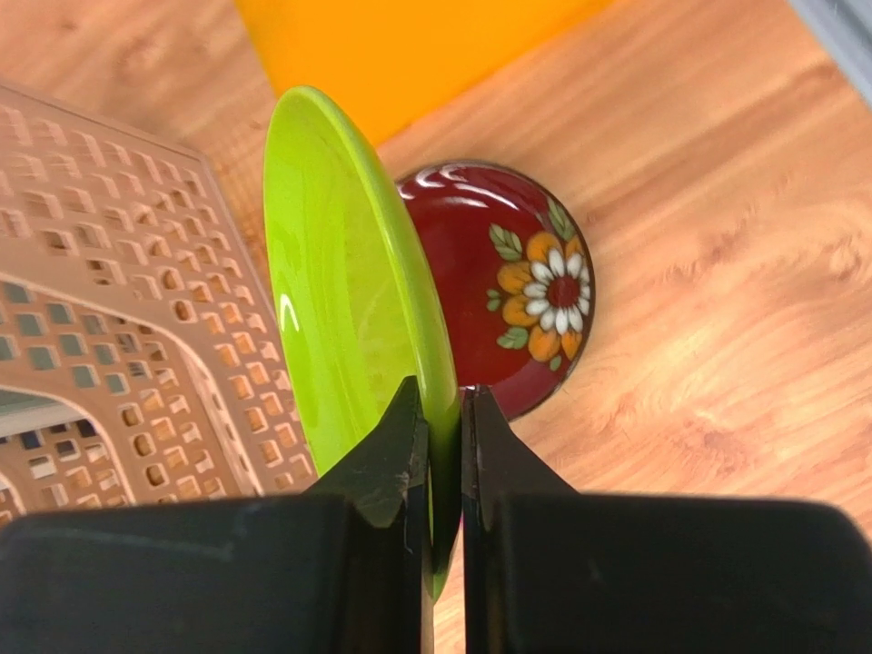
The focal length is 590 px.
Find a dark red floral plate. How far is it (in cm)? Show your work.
Pixel: (501, 239)
Opposite edges: (475, 161), (548, 395)
Apparent size = sqrt((548 - 475)**2 + (395 - 161)**2) = 245 px
Actual size ~ 14.2 cm
Distance from the camera = focal length * actual size / apparent size = 590 * 14.2 / 245 = 34.2 cm
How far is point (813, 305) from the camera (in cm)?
31.1
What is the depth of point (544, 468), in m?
0.090
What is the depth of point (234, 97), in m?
0.411
